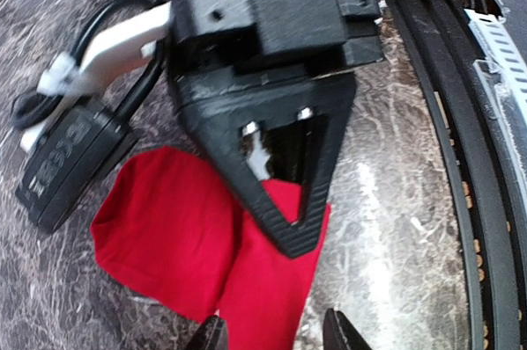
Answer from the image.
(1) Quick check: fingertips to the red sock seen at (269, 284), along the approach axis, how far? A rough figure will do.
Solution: about 0.03 meters
